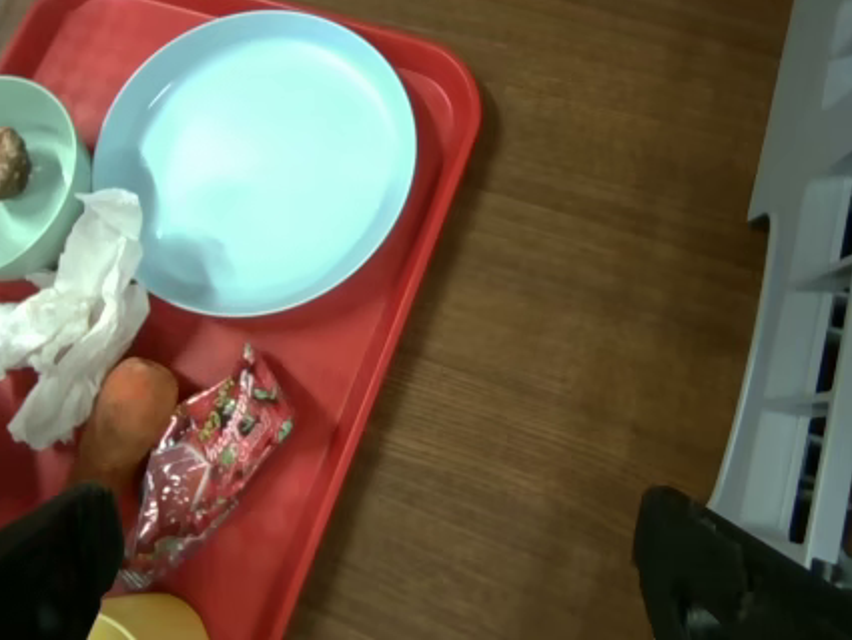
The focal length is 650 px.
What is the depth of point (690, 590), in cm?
7.9
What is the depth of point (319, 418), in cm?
33.7
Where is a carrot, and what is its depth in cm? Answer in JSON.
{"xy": [135, 402], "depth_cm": 31.4}
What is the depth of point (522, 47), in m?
0.39
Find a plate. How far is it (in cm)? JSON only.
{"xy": [255, 141], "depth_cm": 38.3}
